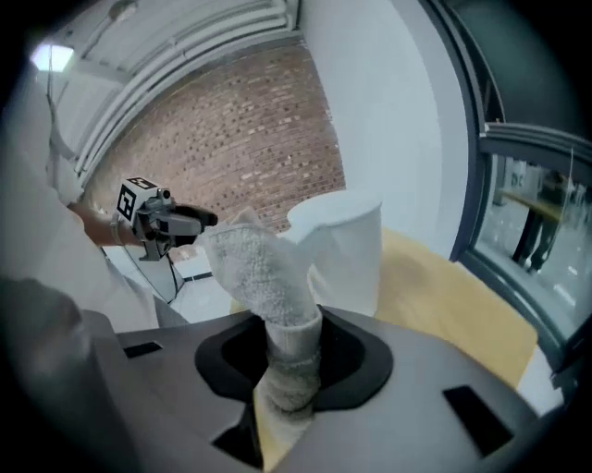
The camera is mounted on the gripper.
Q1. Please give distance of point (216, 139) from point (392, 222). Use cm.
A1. roughly 177.8 centimeters

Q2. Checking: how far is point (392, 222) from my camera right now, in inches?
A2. Close to 32.2 inches.

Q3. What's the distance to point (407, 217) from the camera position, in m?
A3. I'd estimate 0.659 meters.

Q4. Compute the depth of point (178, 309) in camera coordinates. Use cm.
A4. 135.3 centimeters or so.

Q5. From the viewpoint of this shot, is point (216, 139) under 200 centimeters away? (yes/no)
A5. Yes.

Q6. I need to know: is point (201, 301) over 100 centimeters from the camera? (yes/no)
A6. Yes.

